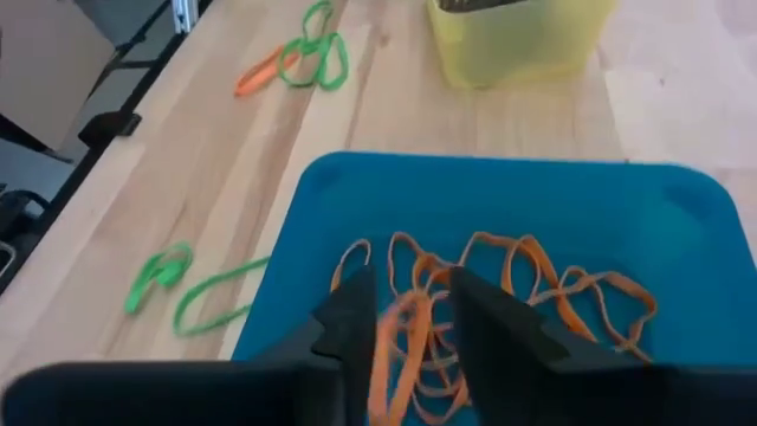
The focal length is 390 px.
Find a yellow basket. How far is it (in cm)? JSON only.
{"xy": [526, 40], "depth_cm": 26.9}
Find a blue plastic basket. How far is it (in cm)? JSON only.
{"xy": [636, 219], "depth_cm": 17.2}
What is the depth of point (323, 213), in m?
0.202
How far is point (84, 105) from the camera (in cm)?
201.6
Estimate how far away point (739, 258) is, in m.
0.143
